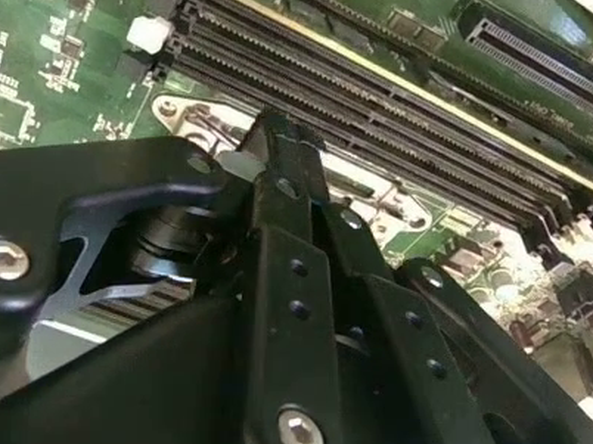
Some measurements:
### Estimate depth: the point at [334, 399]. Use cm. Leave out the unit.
7.2

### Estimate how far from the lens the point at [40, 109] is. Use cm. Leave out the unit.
17.5

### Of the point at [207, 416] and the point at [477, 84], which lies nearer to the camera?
point at [207, 416]

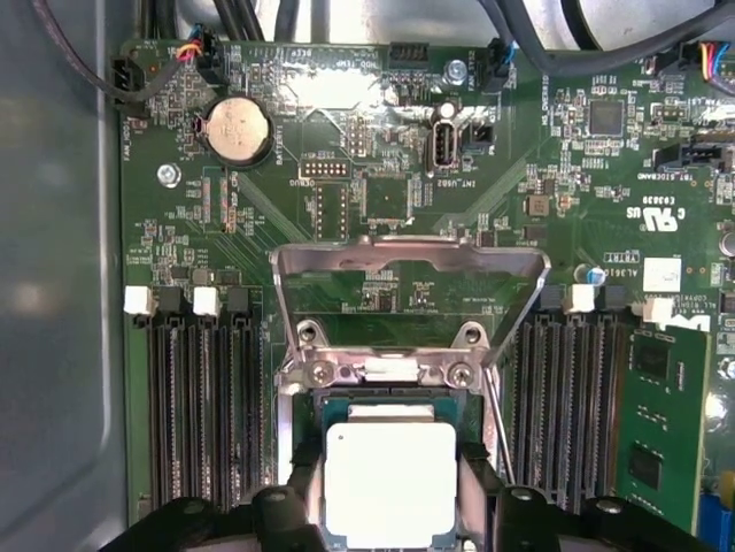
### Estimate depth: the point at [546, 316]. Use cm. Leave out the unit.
14.9

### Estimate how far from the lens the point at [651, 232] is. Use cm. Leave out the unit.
15.6

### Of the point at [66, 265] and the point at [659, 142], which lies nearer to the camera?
point at [66, 265]

